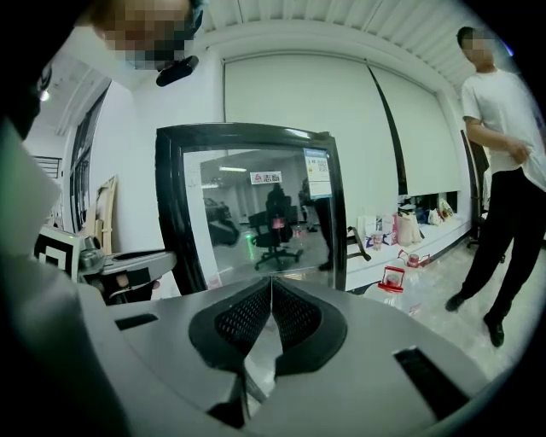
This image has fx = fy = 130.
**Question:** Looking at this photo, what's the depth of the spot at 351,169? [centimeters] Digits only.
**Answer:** 105.9

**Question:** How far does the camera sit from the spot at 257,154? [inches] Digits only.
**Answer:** 8.6

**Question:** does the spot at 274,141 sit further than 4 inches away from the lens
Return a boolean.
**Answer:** True

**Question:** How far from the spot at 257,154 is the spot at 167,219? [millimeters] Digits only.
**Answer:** 179

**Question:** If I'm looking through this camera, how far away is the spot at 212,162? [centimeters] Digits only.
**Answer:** 18.4

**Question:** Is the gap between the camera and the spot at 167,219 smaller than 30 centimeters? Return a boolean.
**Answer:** True

